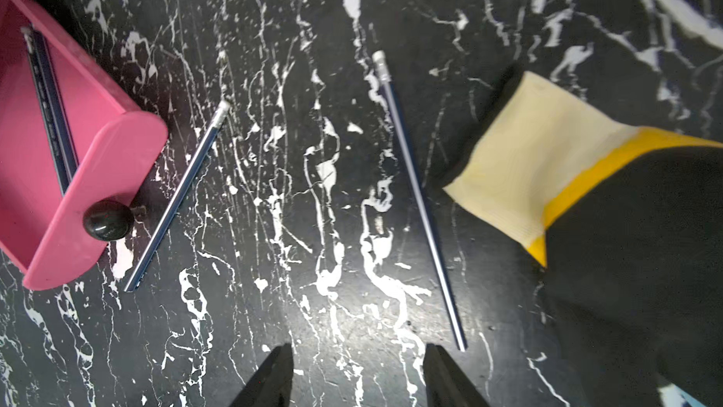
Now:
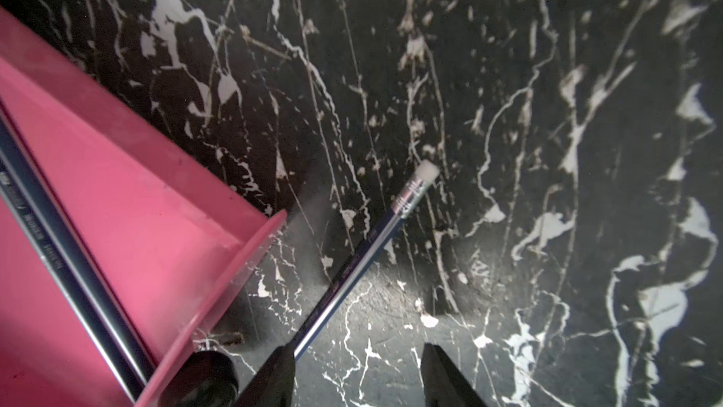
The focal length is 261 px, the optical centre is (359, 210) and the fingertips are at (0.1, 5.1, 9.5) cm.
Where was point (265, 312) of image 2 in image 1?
[158, 191]
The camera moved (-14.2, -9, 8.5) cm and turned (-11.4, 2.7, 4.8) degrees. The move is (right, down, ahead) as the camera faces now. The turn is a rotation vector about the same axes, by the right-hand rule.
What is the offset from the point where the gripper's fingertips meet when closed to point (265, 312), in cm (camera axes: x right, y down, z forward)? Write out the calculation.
Same point in image 1: (158, 191)
Lens distortion: small
Corrected for the turn = (158, 191) rotated by (11.4, -2.7, -4.8) degrees = (128, 154)
Disparity in y = 154 - 312 = -158 px
Pixels from centre = 154 - 210 = -56 px
Depth = (focal length × move down - pixels from centre × move ahead) / disparity = (261 × (-9) - (-56) × 8.5) / (-158) = (-2349 - (-476)) / (-158) = -1873 / (-158) = 11.9 cm
Right of the camera ≈ -4.2 cm
Down from the camera ≈ 4.3 cm
Offset = (right, down, depth) - fingertips = (-4.2, 4.3, 11.9) - (0.1, 5.1, 9.5) = (-4.3, -0.8, 2.4) cm
Is that point where the fingertips would close? no
